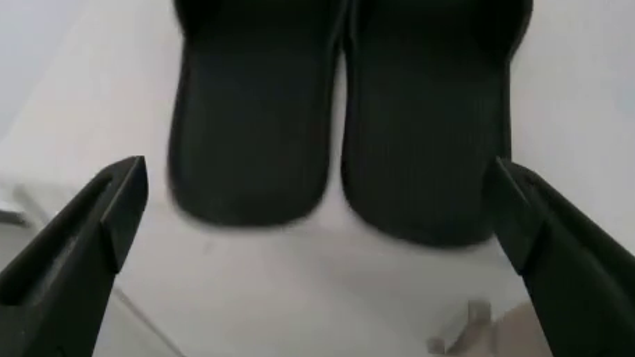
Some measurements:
the point at 564,235 depth estimate - 3.8 inches
depth reading for the point at 60,331 - 2.9 inches
depth at the point at 39,270 - 3.1 inches
sensor-to-point at 86,259 distance - 3.3 inches
the point at 39,270 ↔ the point at 564,235 distance - 4.0 inches
direct distance the point at 100,202–the point at 555,235 - 3.8 inches
the point at 100,202 depth from viewpoint - 3.8 inches
lens-to-point at 555,235 distance - 3.8 inches
